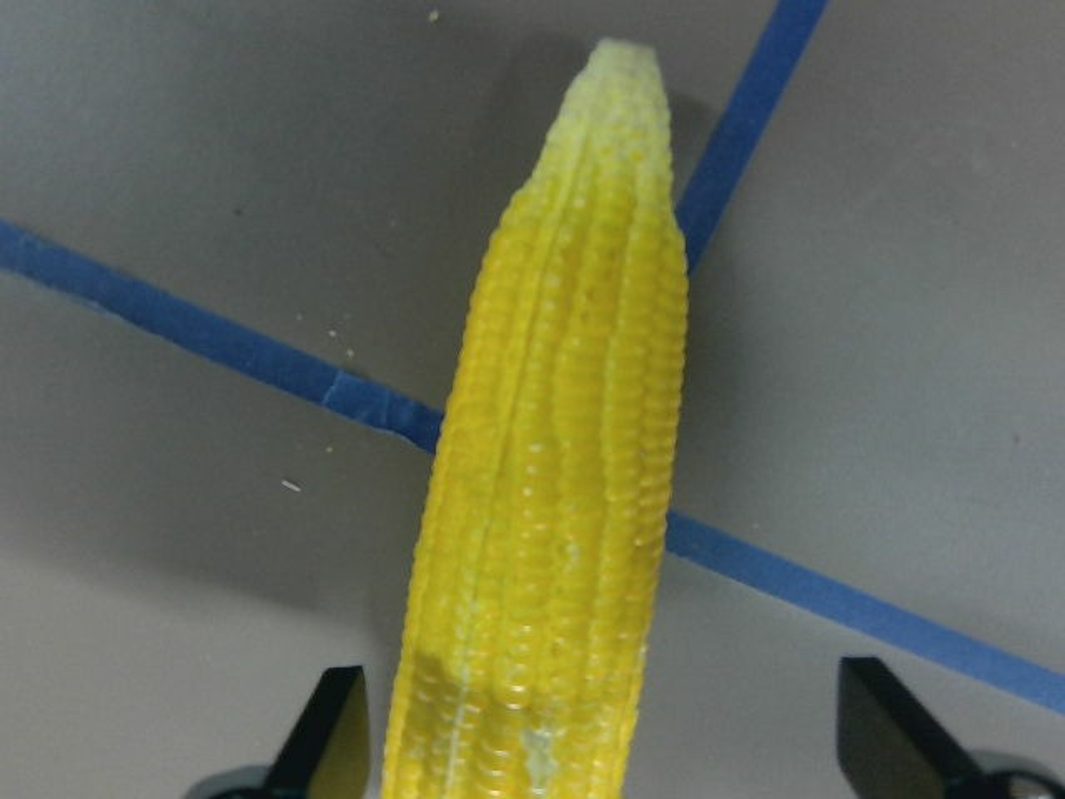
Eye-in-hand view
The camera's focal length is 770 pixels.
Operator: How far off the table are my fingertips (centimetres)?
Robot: 3.3cm
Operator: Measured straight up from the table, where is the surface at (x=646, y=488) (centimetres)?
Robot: 4.3cm
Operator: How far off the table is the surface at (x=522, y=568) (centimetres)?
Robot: 4.8cm
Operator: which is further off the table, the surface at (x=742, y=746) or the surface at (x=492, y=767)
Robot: the surface at (x=492, y=767)
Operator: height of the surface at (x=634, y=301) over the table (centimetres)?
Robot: 4.1cm
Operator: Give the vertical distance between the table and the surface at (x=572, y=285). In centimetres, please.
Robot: 4.0cm
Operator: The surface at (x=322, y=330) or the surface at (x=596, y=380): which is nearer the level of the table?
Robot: the surface at (x=322, y=330)
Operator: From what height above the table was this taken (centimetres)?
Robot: 17.8cm
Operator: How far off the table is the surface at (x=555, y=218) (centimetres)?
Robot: 3.5cm
